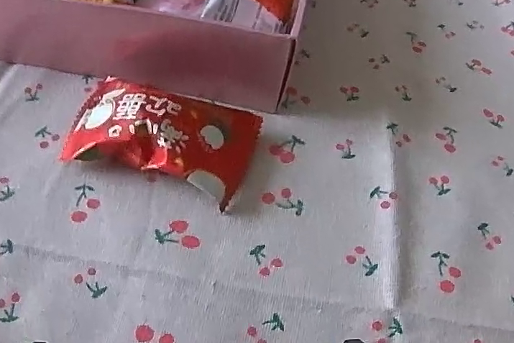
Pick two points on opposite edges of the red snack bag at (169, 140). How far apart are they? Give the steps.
True span ≈ 7.9 cm
Edge pixels: (78, 113), (250, 165)
Span in pixels = sqrt((250 - 78)^2 + (165 - 113)^2) = 180 px
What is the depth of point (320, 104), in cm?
25.2
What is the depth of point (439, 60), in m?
0.280
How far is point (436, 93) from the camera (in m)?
0.262
